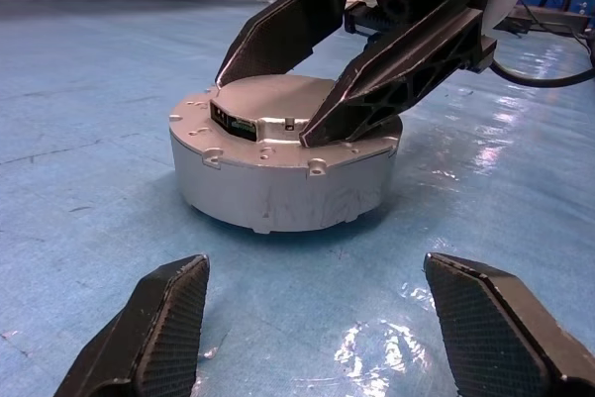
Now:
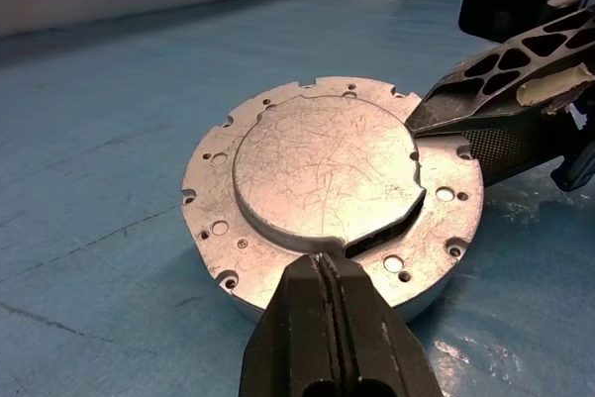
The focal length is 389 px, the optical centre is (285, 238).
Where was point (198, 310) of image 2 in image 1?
[89, 215]
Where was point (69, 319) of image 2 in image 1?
out of view
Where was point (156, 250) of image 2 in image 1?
[59, 173]
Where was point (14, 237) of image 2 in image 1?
out of view
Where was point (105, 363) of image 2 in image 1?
out of view
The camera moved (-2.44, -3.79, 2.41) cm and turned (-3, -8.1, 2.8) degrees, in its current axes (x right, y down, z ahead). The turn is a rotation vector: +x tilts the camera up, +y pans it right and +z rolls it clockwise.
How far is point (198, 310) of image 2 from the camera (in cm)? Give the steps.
Match in image 1: (89, 215)
Lens distortion: small
Without the rotation = (89, 215) rotated by (3, 8.1, -2.8) degrees = (152, 204)
Shift in y = 204 − 310 = -106 px
Pixels from centre = 204 − 238 = -34 px
Depth = (focal length × move down − pixels from centre × move ahead) ÷ shift = (389 × (-3.79) − (-34) × 2.41) ÷ (-106) = (-1474.31 − (-81.94)) ÷ (-106) = -1392.37 ÷ (-106) = 13.1 cm
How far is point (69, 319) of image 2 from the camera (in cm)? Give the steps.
Match in image 1: out of view, so can't triangulate
Depth by eye ≈ 12.7 cm
